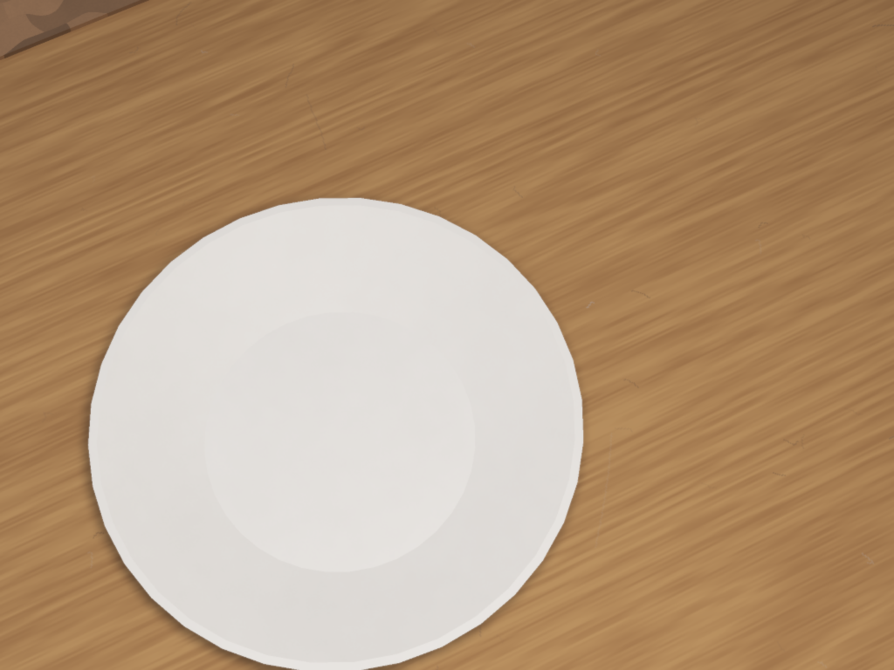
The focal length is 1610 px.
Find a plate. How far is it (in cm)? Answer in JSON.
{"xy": [335, 434], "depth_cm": 59.2}
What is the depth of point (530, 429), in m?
0.582
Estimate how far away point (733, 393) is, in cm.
60.1
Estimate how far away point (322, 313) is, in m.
0.609
